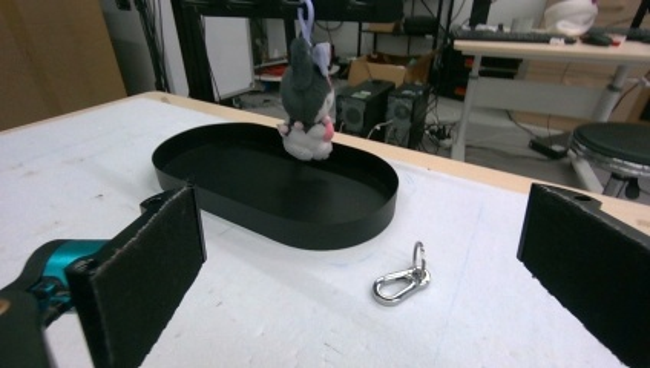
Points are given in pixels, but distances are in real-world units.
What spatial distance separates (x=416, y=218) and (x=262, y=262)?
155mm

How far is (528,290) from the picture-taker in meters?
0.25

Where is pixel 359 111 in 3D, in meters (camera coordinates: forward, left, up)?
(1.698, -0.177, 0.368)

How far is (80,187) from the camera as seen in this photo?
38.2 cm

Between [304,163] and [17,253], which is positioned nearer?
[17,253]

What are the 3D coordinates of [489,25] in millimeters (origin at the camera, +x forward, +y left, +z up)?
(1597, -797, 764)

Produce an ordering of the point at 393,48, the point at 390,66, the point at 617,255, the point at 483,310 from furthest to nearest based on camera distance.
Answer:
1. the point at 393,48
2. the point at 390,66
3. the point at 483,310
4. the point at 617,255

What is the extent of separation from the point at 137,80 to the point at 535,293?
2626 mm

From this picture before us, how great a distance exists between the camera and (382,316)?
235 millimetres

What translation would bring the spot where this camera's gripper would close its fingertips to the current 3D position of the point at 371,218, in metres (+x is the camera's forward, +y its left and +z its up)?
(0.179, -0.032, -0.024)

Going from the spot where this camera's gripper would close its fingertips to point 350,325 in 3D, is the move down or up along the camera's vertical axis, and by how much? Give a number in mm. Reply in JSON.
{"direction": "down", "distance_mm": 91}

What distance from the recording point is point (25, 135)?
51.5 cm

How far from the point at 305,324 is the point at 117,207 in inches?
9.75

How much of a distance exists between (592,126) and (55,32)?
7.656 ft

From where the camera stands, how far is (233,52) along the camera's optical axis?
2.70 m

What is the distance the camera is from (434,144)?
205.9 cm

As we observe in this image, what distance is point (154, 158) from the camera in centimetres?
38.6

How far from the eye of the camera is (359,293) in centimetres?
25.3

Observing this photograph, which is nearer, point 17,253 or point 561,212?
point 561,212

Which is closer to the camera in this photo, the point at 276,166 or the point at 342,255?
the point at 342,255

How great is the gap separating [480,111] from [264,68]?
1.96 meters

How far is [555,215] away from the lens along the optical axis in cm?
7.7

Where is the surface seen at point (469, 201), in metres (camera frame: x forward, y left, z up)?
(0.358, -0.156, -0.020)

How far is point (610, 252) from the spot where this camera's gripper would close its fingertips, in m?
0.07

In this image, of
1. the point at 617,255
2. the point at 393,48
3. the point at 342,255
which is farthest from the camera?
the point at 393,48

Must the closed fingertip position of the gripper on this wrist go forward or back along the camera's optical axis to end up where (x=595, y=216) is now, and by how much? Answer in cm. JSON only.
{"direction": "back", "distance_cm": 4.6}

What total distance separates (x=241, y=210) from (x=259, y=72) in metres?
3.02
